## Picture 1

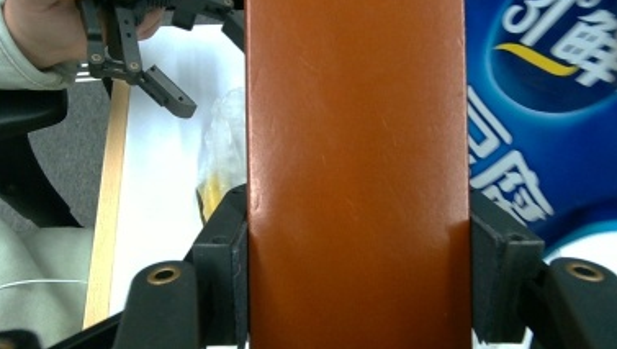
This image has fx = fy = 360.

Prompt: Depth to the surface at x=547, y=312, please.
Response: 63 millimetres

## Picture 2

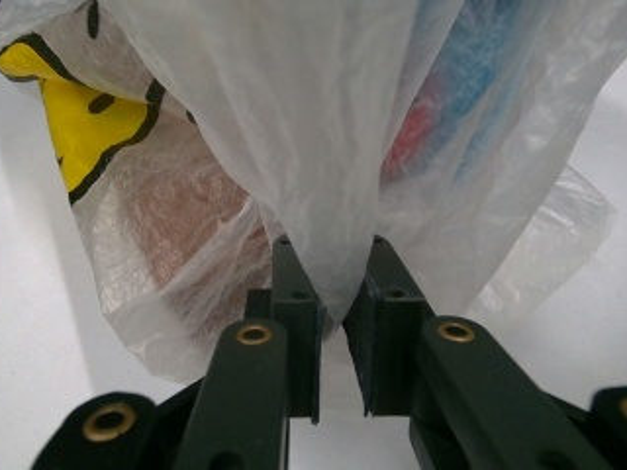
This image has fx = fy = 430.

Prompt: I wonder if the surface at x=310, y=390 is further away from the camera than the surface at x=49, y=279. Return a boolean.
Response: false

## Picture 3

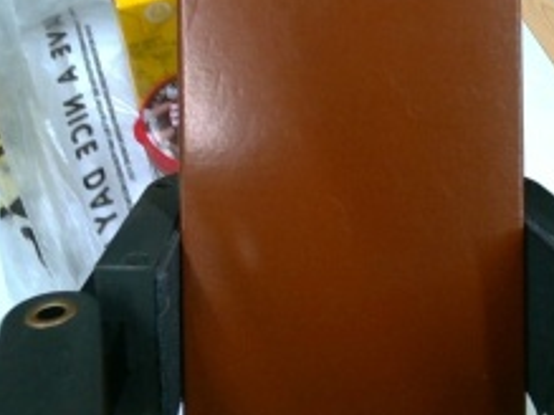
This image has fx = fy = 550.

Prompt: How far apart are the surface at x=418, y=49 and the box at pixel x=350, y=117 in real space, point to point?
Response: 14 millimetres

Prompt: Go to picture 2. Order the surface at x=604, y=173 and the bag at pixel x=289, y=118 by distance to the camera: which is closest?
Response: the bag at pixel x=289, y=118

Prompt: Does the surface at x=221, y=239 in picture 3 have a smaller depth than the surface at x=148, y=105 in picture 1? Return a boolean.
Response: true

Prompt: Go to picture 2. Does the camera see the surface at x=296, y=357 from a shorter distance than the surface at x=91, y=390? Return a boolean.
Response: true

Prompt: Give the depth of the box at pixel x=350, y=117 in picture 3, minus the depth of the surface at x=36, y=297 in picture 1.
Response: -245 millimetres

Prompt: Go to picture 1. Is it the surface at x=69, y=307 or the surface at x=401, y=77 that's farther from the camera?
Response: the surface at x=69, y=307

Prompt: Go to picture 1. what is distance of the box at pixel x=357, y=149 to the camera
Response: 78 millimetres

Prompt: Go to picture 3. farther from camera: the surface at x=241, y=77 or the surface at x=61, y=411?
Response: the surface at x=241, y=77

